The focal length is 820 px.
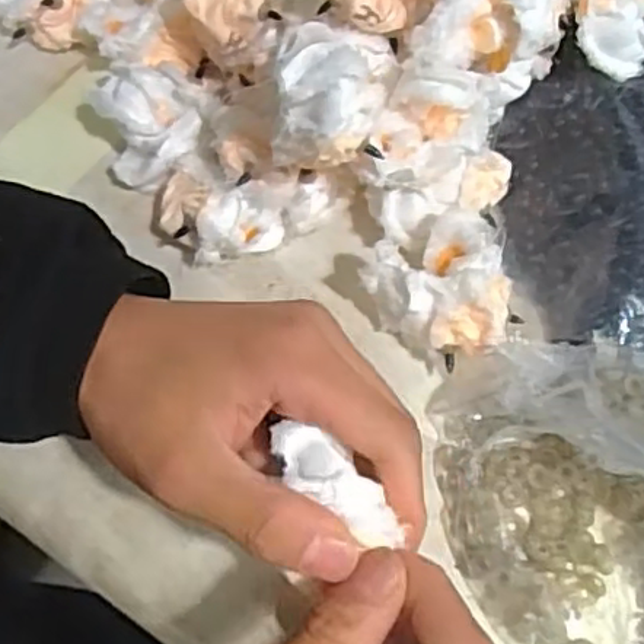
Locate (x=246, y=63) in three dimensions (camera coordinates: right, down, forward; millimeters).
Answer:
(-36, -125, 377)

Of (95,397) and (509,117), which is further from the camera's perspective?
(509,117)

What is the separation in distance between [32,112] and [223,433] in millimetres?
207

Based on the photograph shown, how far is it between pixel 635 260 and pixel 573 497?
0.101 metres

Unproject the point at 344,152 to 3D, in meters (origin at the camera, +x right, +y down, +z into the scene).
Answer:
(0.009, -0.065, 0.302)

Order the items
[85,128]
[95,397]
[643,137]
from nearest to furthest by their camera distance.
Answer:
[95,397] < [643,137] < [85,128]

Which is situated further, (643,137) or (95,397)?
(643,137)

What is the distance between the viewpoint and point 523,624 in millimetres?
334

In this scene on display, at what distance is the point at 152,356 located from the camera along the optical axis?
0.286 metres

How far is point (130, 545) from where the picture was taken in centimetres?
34.0

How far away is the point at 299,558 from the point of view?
266 mm

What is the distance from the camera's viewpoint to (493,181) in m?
0.360

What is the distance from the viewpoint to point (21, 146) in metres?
0.385

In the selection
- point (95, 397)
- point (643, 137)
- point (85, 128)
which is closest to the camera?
point (95, 397)

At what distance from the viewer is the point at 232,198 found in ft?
1.135

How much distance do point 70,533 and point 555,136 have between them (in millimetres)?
264

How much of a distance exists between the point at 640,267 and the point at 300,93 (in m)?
0.168

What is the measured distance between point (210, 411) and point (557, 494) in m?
0.154

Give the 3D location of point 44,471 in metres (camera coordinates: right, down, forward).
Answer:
(-0.108, 0.055, 0.346)

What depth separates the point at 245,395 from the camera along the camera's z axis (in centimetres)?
27.1

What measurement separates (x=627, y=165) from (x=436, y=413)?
13.8cm

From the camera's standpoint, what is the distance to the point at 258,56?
0.370m
